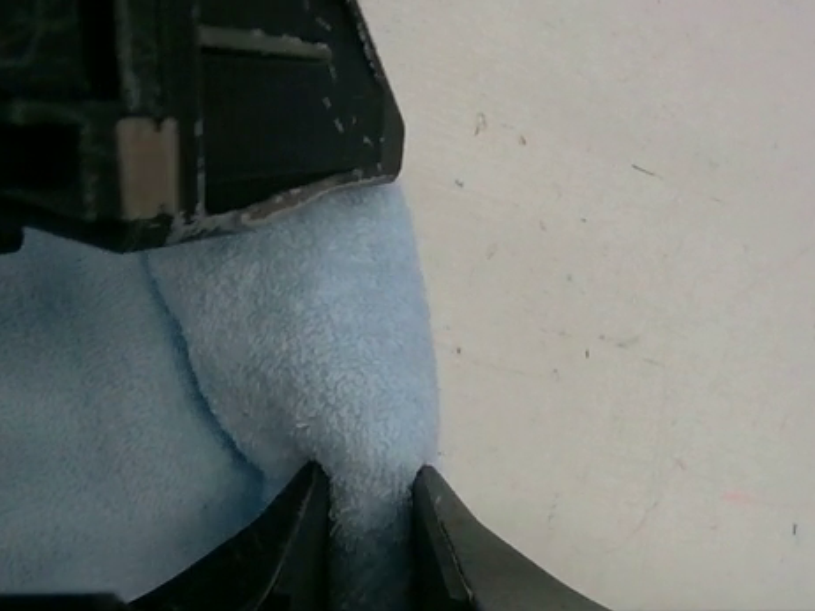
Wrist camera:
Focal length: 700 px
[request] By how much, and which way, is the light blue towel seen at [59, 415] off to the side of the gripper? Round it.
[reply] Roughly 7 cm left.
